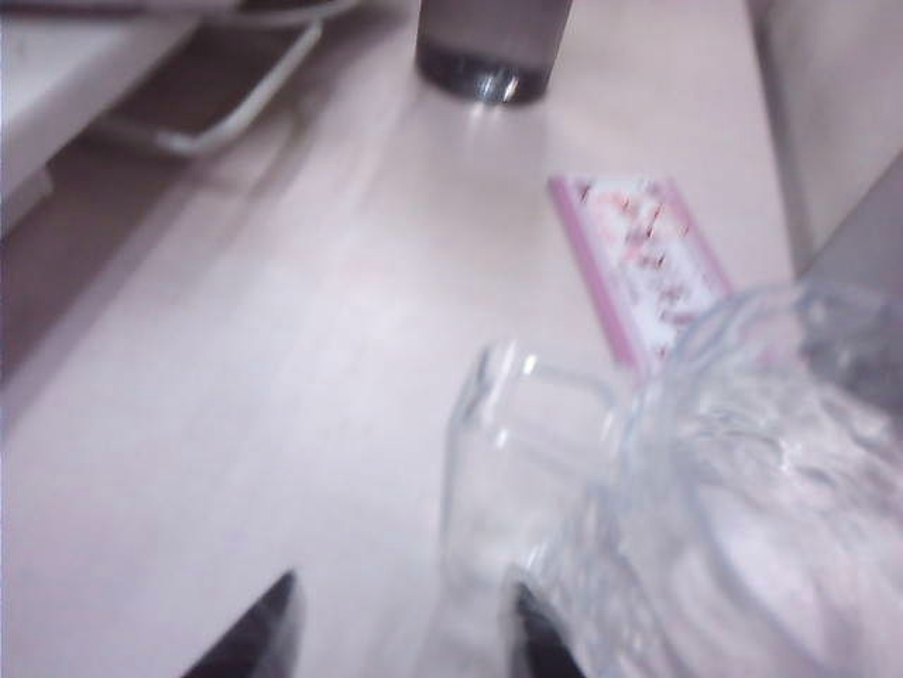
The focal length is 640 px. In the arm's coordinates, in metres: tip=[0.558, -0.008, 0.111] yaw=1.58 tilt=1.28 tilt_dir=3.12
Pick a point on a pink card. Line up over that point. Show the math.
Pink card: pixel (649, 260)
Spot straight below the gripper: below the image
Error right in the image ~ 0.091 m
Error up in the image ~ 0.166 m
Image right, in the arm's axes = (cos(yaw), sin(yaw)) = (cos(1.58), sin(1.58)) = (-0.009, 1.000)
Image up, in the arm's axes = (-sin(yaw), cos(yaw)) = (-1.000, -0.009)
Move = error right * image right + error up * image up = 0.091 * (-0.009, 1.000) + 0.166 * (-1.000, -0.009) = (-0.167, 0.090) m
Goal = tip + move = (0.558, -0.008) + (-0.167, 0.090) = (0.391, 0.082) m
Distance to move = sqrt((-0.167)**2 + 0.090**2) = 0.190 m
Already lined up (within 0.02 m)? 0.190 >= 0.02, so no
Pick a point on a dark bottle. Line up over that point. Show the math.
Dark bottle: pixel (494, 48)
Spot straight below the gripper: below the image
Error right in the image ~ 0.023 m
Error up in the image ~ 0.266 m
Image right, in the arm's axes = (cos(yaw), sin(yaw)) = (cos(1.58), sin(1.58)) = (-0.009, 1.000)
Image up, in the arm's axes = (-sin(yaw), cos(yaw)) = (-1.000, -0.009)
Move = error right * image right + error up * image up = 0.023 * (-0.009, 1.000) + 0.266 * (-1.000, -0.009) = (-0.266, 0.021) m
Goal = tip + move = (0.558, -0.008) + (-0.266, 0.021) = (0.292, 0.013) m
Distance to move = sqrt((-0.266)**2 + 0.021**2) = 0.267 m
Already lined up (within 0.02 m)? 0.267 >= 0.02, so no
